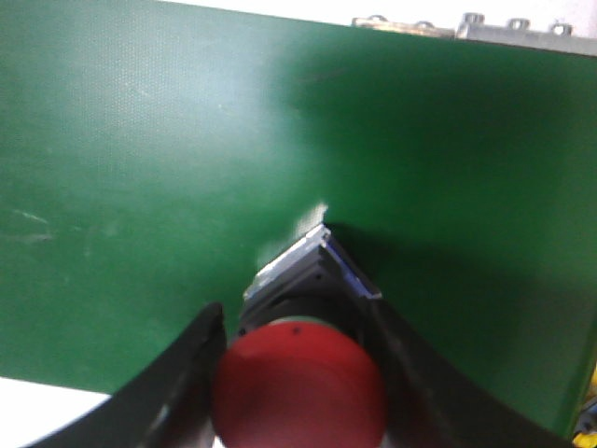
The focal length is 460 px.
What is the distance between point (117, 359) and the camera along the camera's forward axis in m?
0.180

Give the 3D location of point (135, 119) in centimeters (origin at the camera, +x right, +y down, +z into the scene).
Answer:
(-5.5, -3.2, 15.8)

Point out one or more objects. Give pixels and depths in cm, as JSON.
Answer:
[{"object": "red button", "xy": [298, 388], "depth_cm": 8.4}, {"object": "green belt", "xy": [141, 167], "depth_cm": 16.2}]

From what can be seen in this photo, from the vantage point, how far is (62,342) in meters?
0.180

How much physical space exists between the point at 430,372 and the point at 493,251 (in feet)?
0.304

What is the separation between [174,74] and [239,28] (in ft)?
0.086

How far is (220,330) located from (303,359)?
0.082ft

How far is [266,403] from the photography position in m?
0.085

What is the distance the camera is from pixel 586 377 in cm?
17.0

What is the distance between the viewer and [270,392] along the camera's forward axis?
0.085 m

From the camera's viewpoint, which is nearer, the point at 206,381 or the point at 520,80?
the point at 206,381

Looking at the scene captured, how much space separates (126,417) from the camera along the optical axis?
0.222 ft

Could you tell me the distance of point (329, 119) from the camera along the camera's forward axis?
0.505 feet

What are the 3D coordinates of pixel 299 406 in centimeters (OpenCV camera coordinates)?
(0.1, 3.5, 8.4)

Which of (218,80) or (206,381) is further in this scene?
(218,80)

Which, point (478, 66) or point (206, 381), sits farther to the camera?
point (478, 66)

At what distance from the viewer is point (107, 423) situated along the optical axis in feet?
0.218
